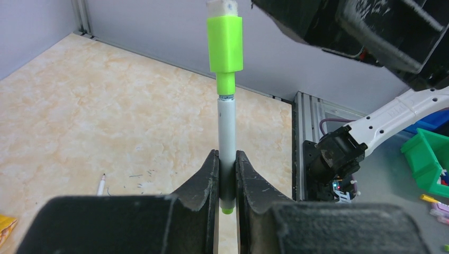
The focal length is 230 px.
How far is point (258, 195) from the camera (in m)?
0.082
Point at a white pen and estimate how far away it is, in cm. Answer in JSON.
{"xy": [226, 137], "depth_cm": 11.8}
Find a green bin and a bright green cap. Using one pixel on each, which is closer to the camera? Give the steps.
Green bin: pixel (426, 159), depth ≈ 60.7 cm
Bright green cap: pixel (225, 45), depth ≈ 10.0 cm
Comparison: 10.0 < 60.7
Closer to the camera: bright green cap
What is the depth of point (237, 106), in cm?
65.4
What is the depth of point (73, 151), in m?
0.450
